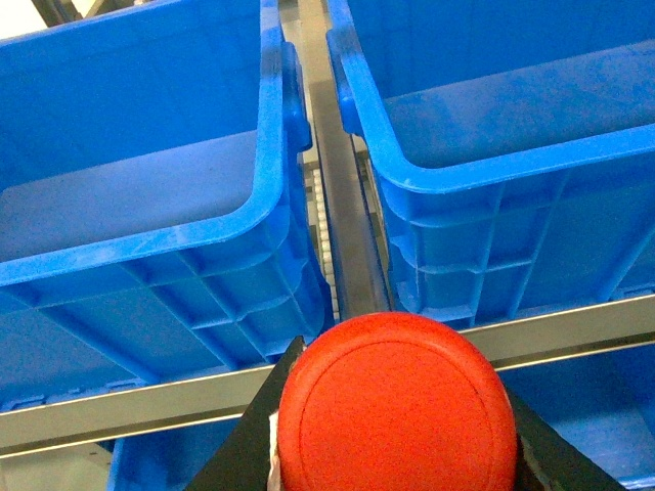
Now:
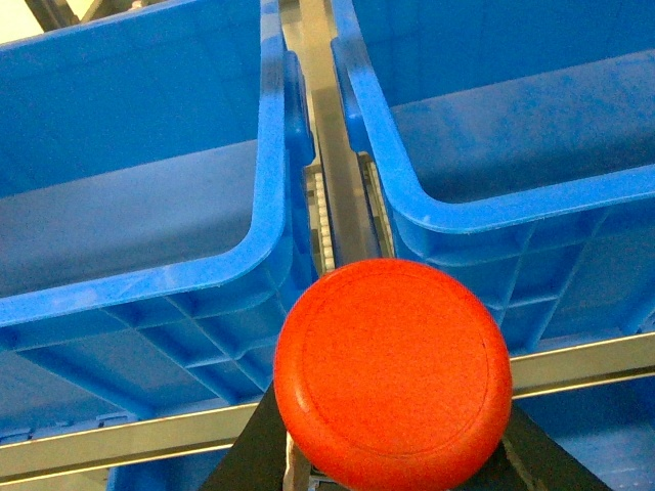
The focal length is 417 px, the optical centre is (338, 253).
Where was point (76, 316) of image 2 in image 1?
[94, 273]
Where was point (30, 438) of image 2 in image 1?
[44, 403]
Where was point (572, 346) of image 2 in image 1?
[549, 313]
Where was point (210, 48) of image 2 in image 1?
[212, 41]
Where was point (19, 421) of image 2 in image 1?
[35, 389]
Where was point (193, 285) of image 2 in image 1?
[202, 241]
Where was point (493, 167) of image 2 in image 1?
[481, 154]
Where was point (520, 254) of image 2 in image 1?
[492, 215]
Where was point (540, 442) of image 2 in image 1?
on the gripper
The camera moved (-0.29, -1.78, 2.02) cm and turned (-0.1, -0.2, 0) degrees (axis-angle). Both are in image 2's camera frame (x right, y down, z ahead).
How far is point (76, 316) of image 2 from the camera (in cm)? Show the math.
In image 1: (94, 273)
Lens distortion: small
With the camera's turn undone = (94, 273) rotated by (0.1, 0.2, 0) degrees = (96, 272)
Shift in y = 272 - 316 = -44 px
Pixels from centre = 272 - 253 = 19 px
Depth = (focal length * move down - pixels from centre * move ahead) / shift = (417 * (-1.78) - 19 * 2.02) / (-44) = (-742.26 - 38.38) / (-44) = -780.64 / (-44) = 17.7 cm
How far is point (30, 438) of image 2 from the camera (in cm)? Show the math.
In image 1: (44, 403)
Lens distortion: small
With the camera's turn undone = (44, 403) rotated by (0.1, 0.2, 0) degrees = (46, 402)
Shift in y = 402 - 438 = -36 px
Pixels from centre = 402 - 253 = 149 px
Depth = (focal length * move down - pixels from centre * move ahead) / shift = (417 * (-1.78) - 149 * 2.02) / (-36) = (-742.26 - 300.98) / (-36) = -1043.24 / (-36) = 29.0 cm
